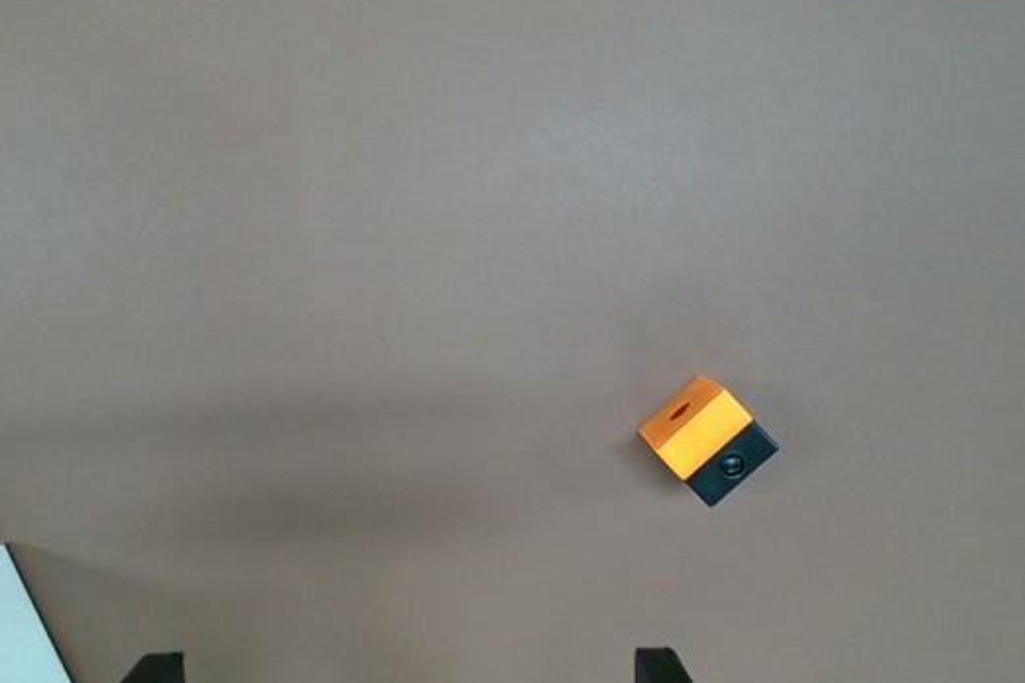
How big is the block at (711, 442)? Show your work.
Actual size ~ 8.5 cm
Edge pixels: (672, 400), (744, 478)
Apparent size = sqrt((744 - 672)**2 + (478 - 400)**2) = 106 px
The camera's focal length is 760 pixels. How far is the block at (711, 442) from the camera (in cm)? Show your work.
Depth = focal length * actual size / apparent size = 760 * 8.5 / 106 = 60.9 cm
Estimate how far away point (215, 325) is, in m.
0.656
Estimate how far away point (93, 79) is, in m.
0.625
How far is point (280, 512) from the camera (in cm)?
68.3
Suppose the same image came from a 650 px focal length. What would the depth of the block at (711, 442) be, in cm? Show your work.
Depth = focal length * actual size / apparent size = 650 * 8.5 / 106 = 52.1 cm
